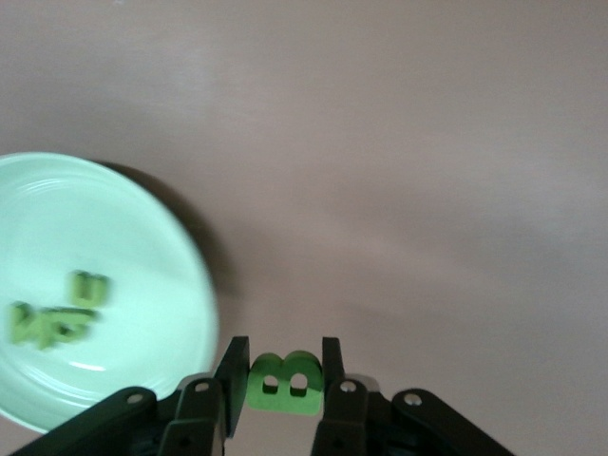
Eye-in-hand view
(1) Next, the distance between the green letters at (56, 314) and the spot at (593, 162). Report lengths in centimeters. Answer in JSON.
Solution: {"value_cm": 37.1}
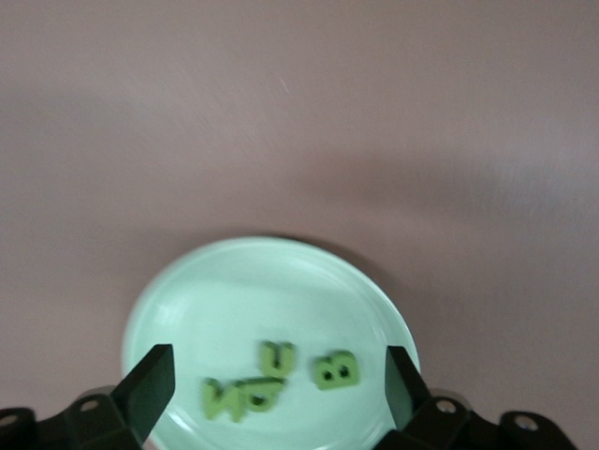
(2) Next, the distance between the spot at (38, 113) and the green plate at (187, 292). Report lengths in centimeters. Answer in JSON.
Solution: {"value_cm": 15.7}
